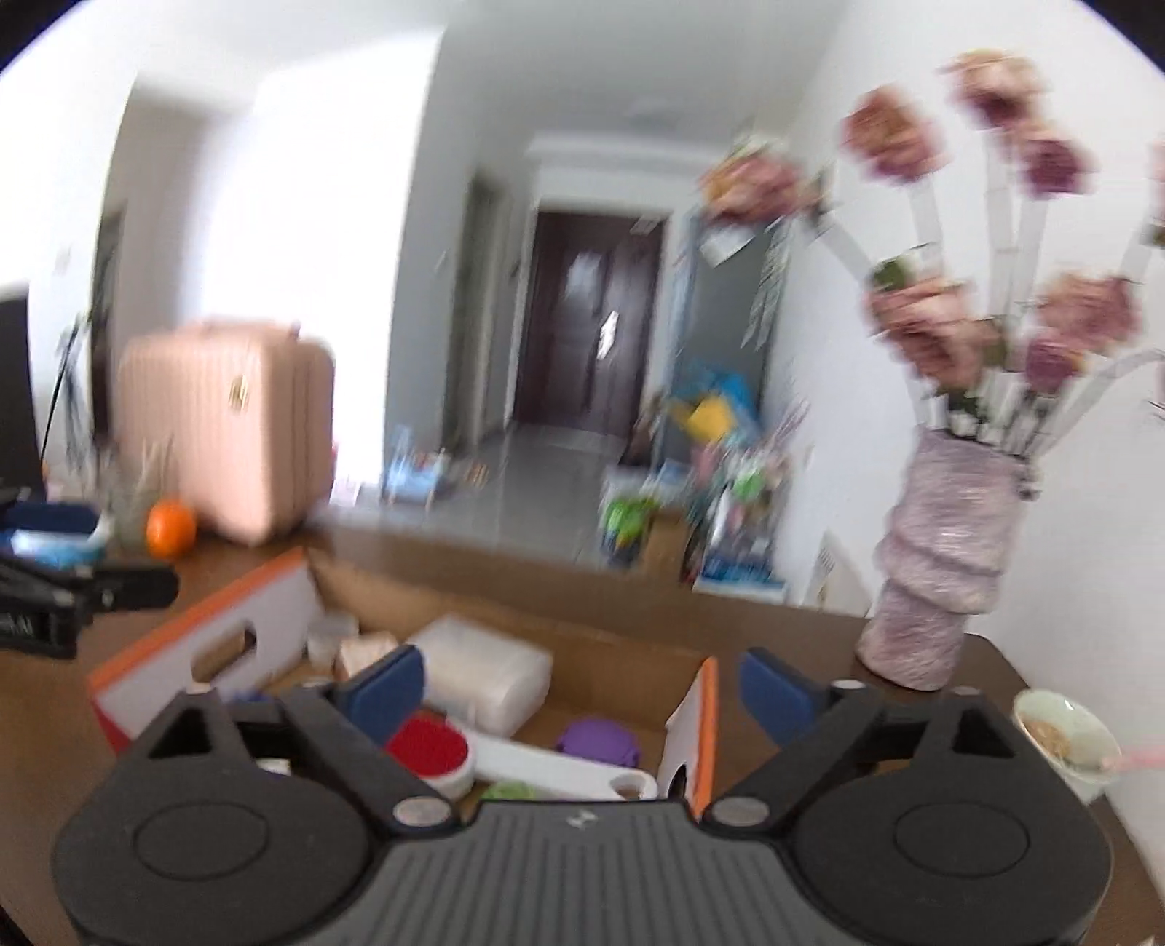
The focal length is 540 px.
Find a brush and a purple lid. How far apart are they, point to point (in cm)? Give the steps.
Brush: pixel (430, 749), depth ≈ 28.3 cm
Purple lid: pixel (598, 738), depth ≈ 32.8 cm
Gap across the image ≈ 9.7 cm
Depth gap = 32.8 - 28.3 = 4.5 cm
Total distance = √(gap across the image² + depth gap²) = √(9.7² + 4.5²) = 10.7 cm
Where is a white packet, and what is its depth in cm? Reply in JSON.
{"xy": [483, 680], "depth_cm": 31.6}
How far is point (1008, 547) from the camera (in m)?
0.38
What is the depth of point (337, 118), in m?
2.16
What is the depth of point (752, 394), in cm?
282.5
